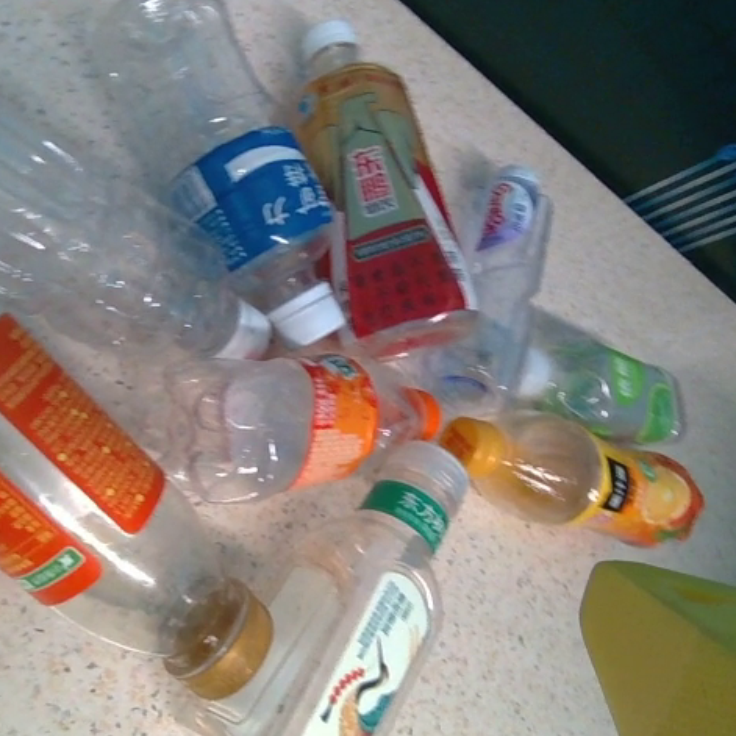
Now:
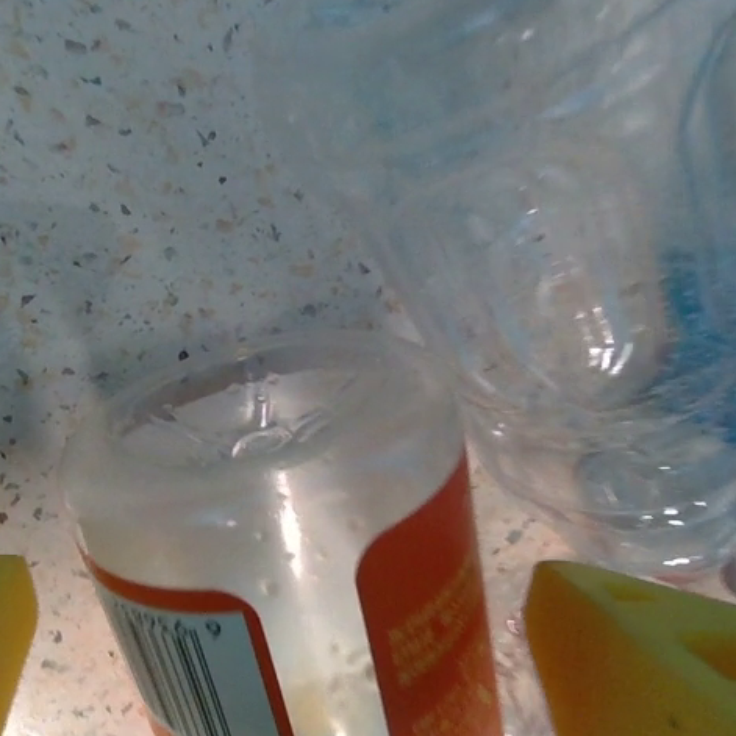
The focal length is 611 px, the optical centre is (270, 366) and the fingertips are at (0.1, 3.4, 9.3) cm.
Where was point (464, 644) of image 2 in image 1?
[43, 389]
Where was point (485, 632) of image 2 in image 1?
[68, 387]
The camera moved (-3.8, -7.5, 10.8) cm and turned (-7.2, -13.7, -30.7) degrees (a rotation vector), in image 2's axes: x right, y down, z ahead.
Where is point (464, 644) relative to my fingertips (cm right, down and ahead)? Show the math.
Match in image 1: (43, 389)
Lens distortion: small
Corrected for the turn = (43, 389) rotated by (7.2, 13.7, 30.7) degrees = (229, 239)
Shift in y = 239 - 644 = -405 px
Pixels from centre = 239 - 366 = -127 px
Depth = (focal length * move down - pixels from centre * move ahead) / shift = (611 * (-7.5) - (-127) * 10.8) / (-405) = (-4582.5 - (-1371.6)) / (-405) = -3210.9 / (-405) = 7.9 cm
Right of the camera = (x - centre x) * depth / focal length = (464 - 270) * 7.9 / 611 = 2.5 cm
Down from the camera = (y - centre y) * depth / focal length = (644 - 366) * 7.9 / 611 = 3.6 cm
Offset = (right, down, depth) - fingertips = (2.5, 3.6, 7.9) - (0.1, 3.4, 9.3) = (2.4, 0.2, -1.4) cm
Between the fingers? maybe
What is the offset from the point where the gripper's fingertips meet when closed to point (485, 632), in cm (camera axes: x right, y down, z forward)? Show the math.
Match in image 1: (68, 387)
Lens distortion: small
Corrected for the turn = (68, 387) rotated by (7.2, 13.7, 30.7) degrees = (250, 249)
Shift in y = 249 - 632 = -383 px
Pixels from centre = 249 - 366 = -117 px
Depth = (focal length * move down - pixels from centre * move ahead) / shift = (611 * (-7.5) - (-117) * 10.8) / (-383) = (-4582.5 - (-1263.6)) / (-383) = -3318.9 / (-383) = 8.7 cm
Right of the camera = (x - centre x) * depth / focal length = (485 - 270) * 8.7 / 611 = 3.1 cm
Down from the camera = (y - centre y) * depth / focal length = (632 - 366) * 8.7 / 611 = 3.8 cm
Offset = (right, down, depth) - fingertips = (3.1, 3.8, 8.7) - (0.1, 3.4, 9.3) = (3.0, 0.4, -0.6) cm
Between the fingers? maybe
